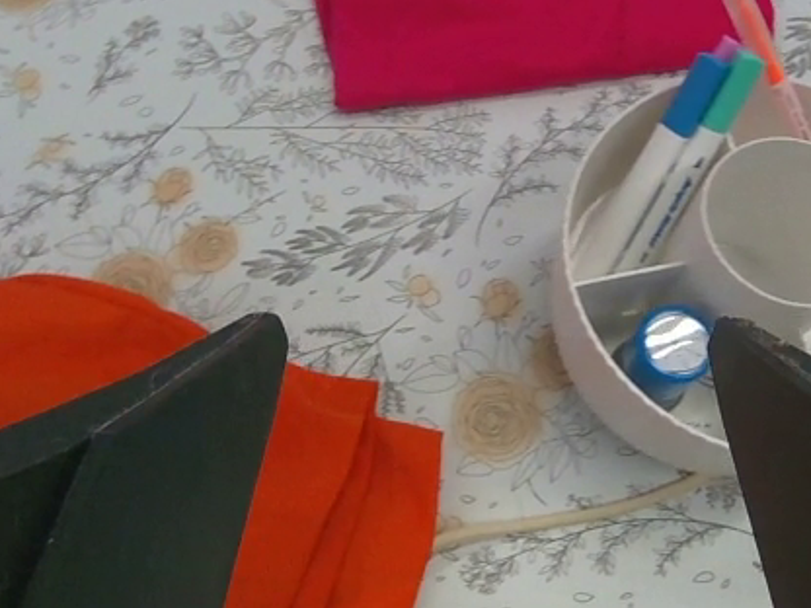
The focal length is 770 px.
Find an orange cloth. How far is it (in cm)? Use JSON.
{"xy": [344, 511], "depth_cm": 28.9}
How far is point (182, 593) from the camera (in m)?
0.10
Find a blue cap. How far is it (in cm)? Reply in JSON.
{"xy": [706, 73], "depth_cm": 27.5}
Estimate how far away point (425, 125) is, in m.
0.40
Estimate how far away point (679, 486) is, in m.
0.33
